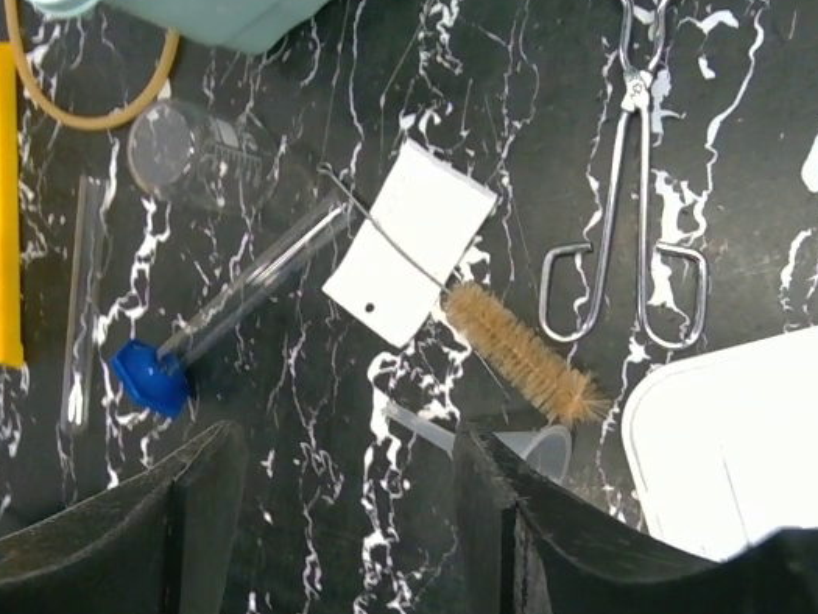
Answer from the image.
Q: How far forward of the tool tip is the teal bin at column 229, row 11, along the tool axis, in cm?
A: 27cm
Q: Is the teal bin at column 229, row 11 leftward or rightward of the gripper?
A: left
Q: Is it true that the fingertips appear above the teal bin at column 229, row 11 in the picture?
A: no
